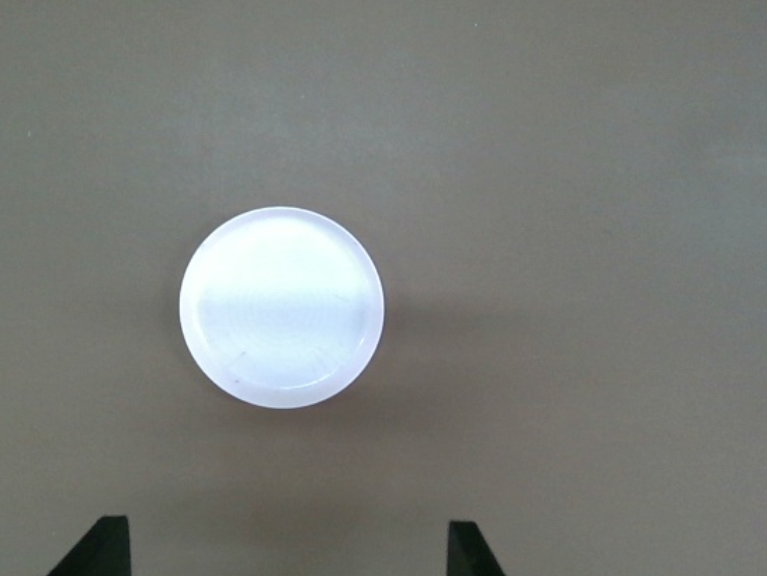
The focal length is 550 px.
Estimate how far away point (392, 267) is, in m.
0.503
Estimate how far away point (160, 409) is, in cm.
52.5
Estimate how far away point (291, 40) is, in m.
0.461
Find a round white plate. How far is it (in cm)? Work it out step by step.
Location: (280, 297)
Edge pixels: (180, 307), (382, 307)
Span in pixels = 382 - 180 = 202 px
True span ~ 18.4 cm
Distance from the camera = focal length * true span / span in pixels = 550 * 18.4 / 202 = 50.1 cm
